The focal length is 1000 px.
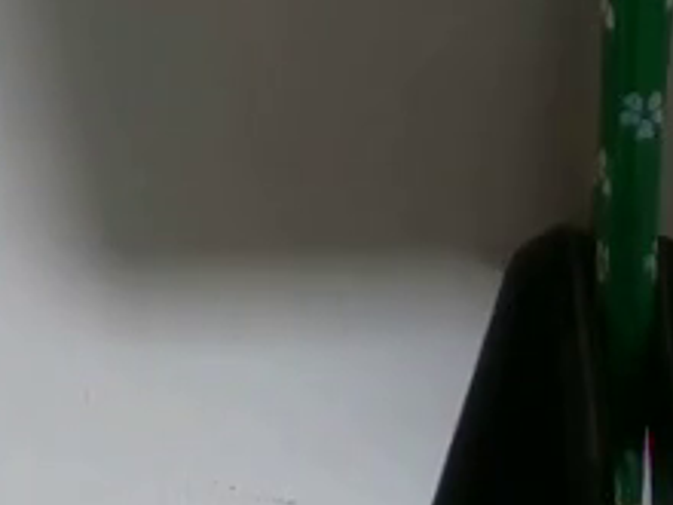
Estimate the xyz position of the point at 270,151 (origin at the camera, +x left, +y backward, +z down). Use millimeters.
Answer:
(8, -132, -13)

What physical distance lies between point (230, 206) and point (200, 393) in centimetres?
2.8

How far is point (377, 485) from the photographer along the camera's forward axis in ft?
0.487

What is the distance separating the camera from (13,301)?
14.4 centimetres

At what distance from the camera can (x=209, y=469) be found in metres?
0.151

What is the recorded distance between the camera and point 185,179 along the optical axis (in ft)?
0.443

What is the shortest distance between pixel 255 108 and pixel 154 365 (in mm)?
39

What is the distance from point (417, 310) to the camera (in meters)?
0.136

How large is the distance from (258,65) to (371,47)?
1.4cm

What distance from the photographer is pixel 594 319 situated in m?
0.108

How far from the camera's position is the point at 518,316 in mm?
108

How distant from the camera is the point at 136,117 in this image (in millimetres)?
133

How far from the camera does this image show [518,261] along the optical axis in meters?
0.119

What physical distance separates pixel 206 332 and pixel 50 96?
35 mm

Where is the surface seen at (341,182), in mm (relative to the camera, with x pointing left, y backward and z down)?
(-1, -132, -9)

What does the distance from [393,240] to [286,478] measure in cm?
4.1

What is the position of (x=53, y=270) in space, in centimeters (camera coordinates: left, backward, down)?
(3.6, -14.1, 0.3)
